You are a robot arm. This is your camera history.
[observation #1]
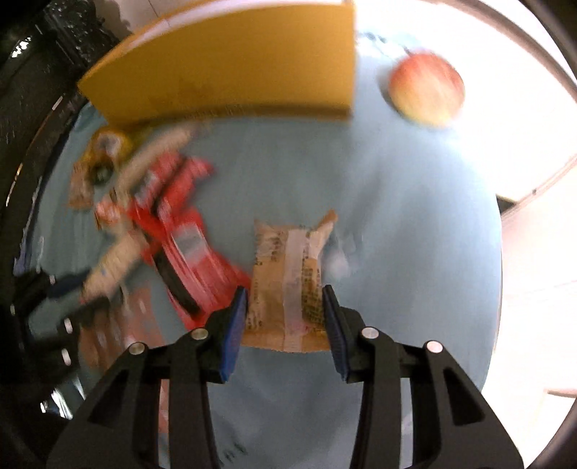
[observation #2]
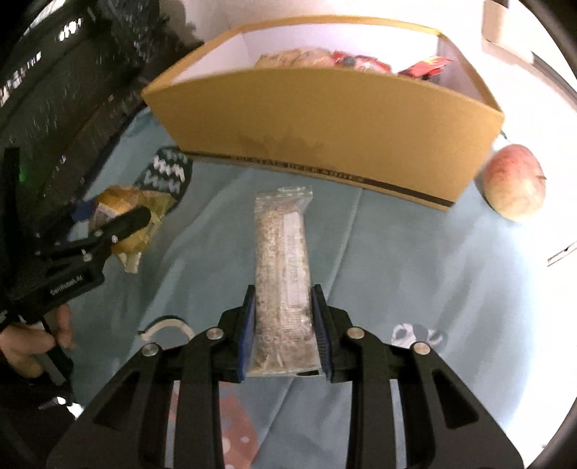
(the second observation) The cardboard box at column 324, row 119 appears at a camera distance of 14.2 cm.
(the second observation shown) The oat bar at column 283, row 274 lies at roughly 12.0 cm from the camera.
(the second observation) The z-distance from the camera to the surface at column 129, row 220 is 13.1 cm.
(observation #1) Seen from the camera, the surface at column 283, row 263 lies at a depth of 11.9 cm.
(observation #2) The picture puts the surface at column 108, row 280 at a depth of 22.8 cm.
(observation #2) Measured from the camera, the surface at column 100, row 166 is 29.8 cm away.
